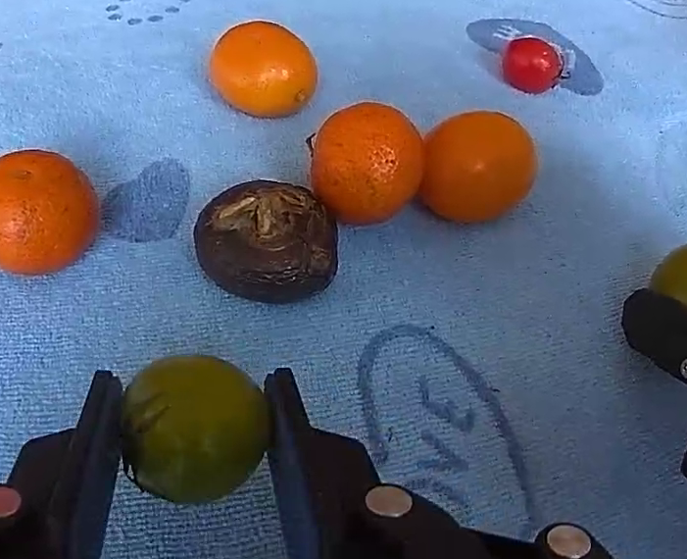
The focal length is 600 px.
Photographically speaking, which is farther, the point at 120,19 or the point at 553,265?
the point at 120,19

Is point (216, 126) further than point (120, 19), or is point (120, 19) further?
point (120, 19)

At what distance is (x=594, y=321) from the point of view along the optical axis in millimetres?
185

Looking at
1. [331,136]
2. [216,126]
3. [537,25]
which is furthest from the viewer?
[537,25]

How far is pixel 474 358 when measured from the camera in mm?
171

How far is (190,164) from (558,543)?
17.1cm

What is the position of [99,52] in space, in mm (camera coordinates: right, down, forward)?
(-107, -103, 242)

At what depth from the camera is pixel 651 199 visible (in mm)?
226

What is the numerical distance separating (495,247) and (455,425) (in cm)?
6.6

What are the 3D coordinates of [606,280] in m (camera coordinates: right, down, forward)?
(0.092, 0.002, 0.196)

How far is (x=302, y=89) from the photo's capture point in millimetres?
213

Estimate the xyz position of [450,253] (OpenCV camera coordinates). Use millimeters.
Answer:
(35, -8, 194)

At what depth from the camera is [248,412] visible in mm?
104

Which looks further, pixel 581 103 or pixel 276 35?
pixel 581 103

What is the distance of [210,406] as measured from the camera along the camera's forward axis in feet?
0.331

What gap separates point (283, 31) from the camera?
0.696 ft

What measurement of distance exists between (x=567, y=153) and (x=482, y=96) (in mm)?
46

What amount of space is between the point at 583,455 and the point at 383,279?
0.080 m

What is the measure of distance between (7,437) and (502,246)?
0.161m

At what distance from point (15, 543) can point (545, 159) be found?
0.728 feet

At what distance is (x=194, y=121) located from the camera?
0.218 m

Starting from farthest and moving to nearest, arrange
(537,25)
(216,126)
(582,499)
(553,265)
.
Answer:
(537,25) → (216,126) → (553,265) → (582,499)

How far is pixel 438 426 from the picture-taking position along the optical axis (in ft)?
0.513
